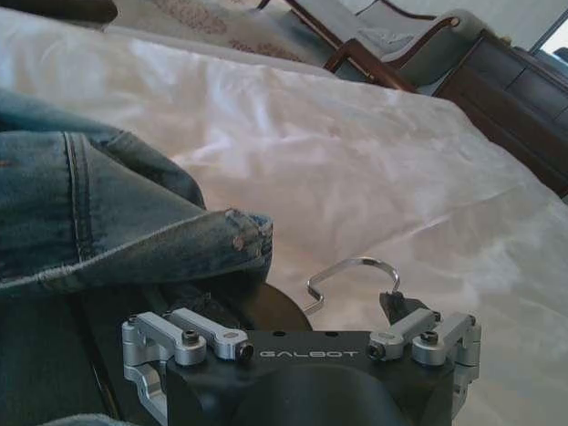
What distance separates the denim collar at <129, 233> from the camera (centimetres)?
23.2
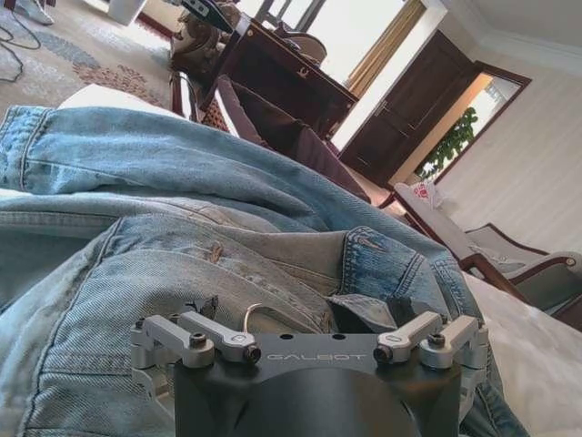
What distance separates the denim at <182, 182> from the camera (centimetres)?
39.3
